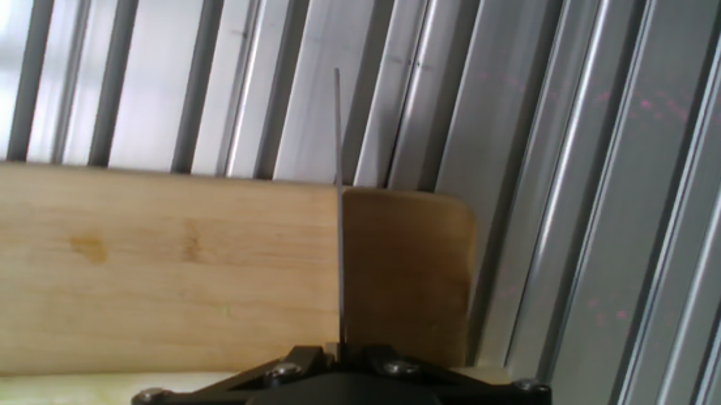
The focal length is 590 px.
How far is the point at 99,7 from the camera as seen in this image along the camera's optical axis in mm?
277

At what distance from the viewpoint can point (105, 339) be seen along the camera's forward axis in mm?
281

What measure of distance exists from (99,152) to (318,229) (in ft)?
0.37

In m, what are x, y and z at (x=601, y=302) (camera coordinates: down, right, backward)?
(0.049, 0.119, -0.295)

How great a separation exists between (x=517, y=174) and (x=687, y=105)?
0.09 m

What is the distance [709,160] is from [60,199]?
308 mm

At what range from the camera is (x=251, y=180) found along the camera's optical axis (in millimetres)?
279

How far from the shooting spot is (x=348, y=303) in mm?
282

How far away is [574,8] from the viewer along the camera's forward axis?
0.28 metres

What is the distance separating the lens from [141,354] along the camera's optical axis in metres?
0.28

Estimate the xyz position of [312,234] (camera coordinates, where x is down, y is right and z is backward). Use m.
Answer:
(0.015, -0.022, -0.277)

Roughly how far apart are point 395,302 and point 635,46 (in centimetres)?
16.7

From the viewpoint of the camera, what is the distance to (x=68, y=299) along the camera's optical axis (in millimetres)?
278

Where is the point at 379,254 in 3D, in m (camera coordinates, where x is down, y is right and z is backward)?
(0.024, 0.009, -0.280)

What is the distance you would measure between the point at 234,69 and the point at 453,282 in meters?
0.15

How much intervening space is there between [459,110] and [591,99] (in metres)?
0.06

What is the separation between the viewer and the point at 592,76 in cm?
28.3

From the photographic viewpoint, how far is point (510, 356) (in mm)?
297
